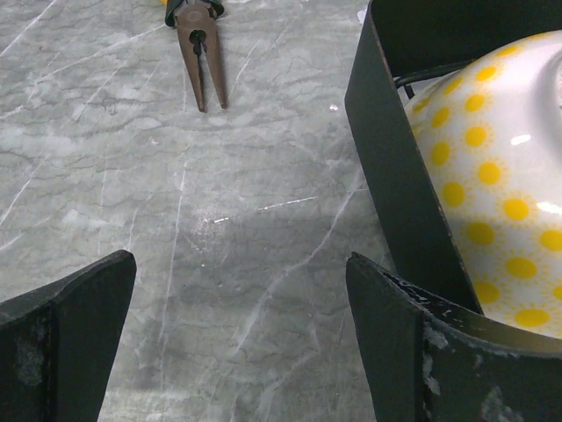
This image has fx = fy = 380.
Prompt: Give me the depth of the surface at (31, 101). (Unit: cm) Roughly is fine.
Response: 21 centimetres.

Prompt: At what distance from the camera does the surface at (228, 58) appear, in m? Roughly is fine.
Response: 0.22 metres.

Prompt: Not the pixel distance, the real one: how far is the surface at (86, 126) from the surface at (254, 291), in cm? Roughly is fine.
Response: 13 centimetres.

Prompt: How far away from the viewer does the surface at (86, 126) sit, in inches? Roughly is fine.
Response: 8 inches.

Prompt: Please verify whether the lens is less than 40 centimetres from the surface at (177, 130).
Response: Yes.

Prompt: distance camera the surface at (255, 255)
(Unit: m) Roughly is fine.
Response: 0.18 metres.

